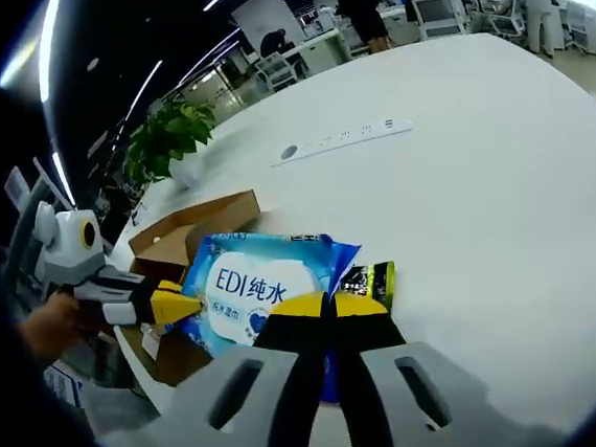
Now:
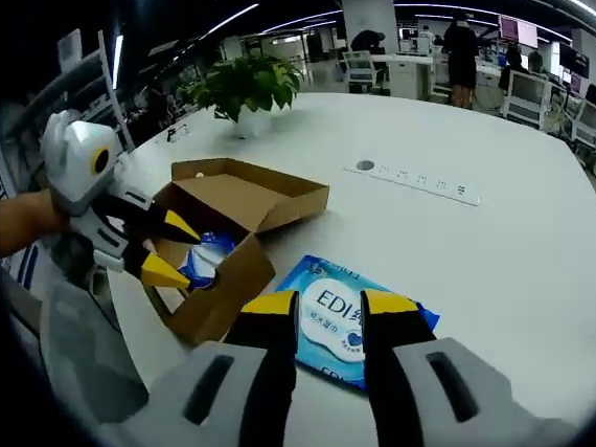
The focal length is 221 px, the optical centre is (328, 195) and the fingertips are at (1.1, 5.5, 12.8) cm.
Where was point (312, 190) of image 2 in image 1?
[232, 202]
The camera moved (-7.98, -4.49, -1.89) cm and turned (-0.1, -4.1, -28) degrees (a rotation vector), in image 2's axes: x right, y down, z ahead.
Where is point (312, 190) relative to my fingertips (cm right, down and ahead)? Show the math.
In image 1: (232, 202)
Lens distortion: too large to triangulate
Estimated depth ≈ 37.7 cm
Right of the camera = (x - centre x) × depth / focal length = (312 - 328) × 37.7 / 221 = -2.7 cm
Down from the camera = (y - centre y) × depth / focal length = (190 - 195) × 37.7 / 221 = -0.9 cm
Offset = (right, down, depth) - fingertips = (-2.7, -0.9, 37.7) - (1.1, 5.5, 12.8) = (-3.8, -6.4, 24.9) cm
Between the fingers? no
